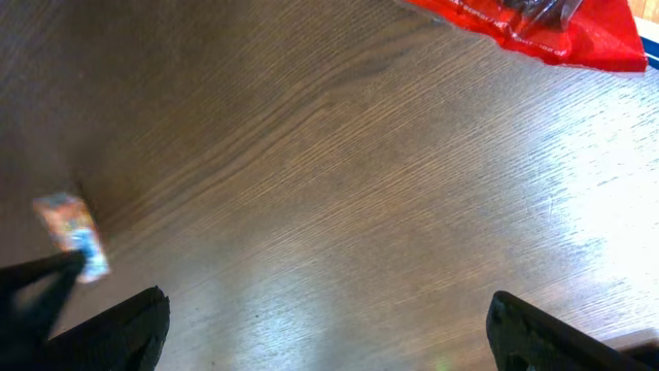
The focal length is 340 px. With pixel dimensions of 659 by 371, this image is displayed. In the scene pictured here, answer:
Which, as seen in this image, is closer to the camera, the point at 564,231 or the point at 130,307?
the point at 130,307

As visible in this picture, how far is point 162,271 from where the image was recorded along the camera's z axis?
1.125 ft

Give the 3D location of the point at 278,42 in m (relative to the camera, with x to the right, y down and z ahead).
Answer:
(-0.034, -0.099, 0.233)

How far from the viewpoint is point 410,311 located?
30.7 cm

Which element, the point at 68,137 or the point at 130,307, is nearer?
the point at 130,307

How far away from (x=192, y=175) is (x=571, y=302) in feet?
1.107

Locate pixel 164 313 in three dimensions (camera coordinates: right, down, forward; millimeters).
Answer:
(-46, 37, 94)

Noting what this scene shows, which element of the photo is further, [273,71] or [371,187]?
[371,187]

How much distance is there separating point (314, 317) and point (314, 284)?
0.042m

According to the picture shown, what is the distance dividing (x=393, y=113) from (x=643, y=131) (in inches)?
6.31

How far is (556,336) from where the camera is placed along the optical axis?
0.068 metres

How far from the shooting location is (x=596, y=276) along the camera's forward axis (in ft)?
0.858

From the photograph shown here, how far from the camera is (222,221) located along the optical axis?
0.303m

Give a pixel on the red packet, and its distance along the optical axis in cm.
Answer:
(535, 25), 14.5 cm

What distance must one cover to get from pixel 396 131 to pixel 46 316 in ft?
0.980

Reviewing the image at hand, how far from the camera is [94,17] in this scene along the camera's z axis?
24.8 centimetres

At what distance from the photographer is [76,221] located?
0.304m

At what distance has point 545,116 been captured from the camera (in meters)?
0.222
